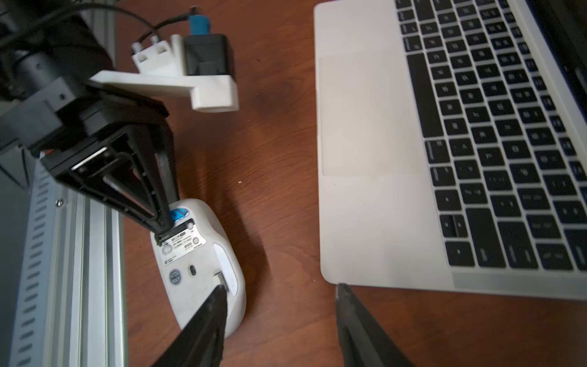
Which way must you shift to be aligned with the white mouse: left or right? Left.
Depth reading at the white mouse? 16.3 centimetres.
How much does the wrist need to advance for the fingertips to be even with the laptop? 14.0 centimetres.
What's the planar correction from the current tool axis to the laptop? 15.5 centimetres right, 6.2 centimetres up.
